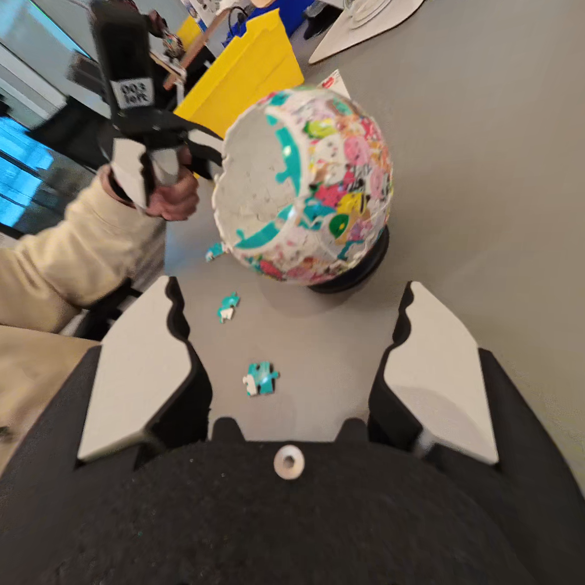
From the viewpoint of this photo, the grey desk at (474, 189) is 7.2 in away.
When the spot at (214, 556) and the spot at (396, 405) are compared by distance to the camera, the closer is the spot at (214, 556).
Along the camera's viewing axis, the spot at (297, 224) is 5.1 in out.
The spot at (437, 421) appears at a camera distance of 2.4 in.
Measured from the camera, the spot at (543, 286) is 5.3 in away.
